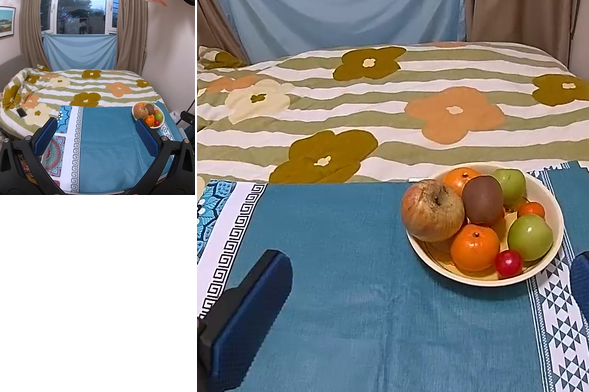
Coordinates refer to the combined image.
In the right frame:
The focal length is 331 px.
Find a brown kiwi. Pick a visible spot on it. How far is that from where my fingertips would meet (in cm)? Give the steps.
Where the fingertips would meet: at (431, 251), depth ≈ 12.9 cm
Brown kiwi: at (481, 200), depth ≈ 37.7 cm
Ahead = object depth − fingertip depth = 37.7 − 12.9 = 24.8 cm
Right of the fingertips ≈ 6.0 cm
Down from the fingertips ≈ 0.8 cm
Total distance = √(ahead² + right² + down²) = √(24.8² + 6.0² + 0.8²) = 25.5 cm
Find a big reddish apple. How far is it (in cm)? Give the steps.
Location: (433, 210)
Edges: (405, 191), (456, 231)
Span in the image = √((456 − 405)² + (231 − 191)²) = 65 px
Physical span ≈ 7.2 cm
Distance from the camera = focal length × physical span ÷ span in the image = 331 × 7.2 ÷ 65 = 36.7 cm
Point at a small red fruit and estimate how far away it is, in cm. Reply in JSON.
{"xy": [507, 263], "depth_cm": 34.5}
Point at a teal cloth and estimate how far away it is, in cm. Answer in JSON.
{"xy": [384, 330], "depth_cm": 32.6}
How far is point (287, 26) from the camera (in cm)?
150.5
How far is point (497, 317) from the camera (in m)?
0.333
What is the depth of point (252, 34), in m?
1.503
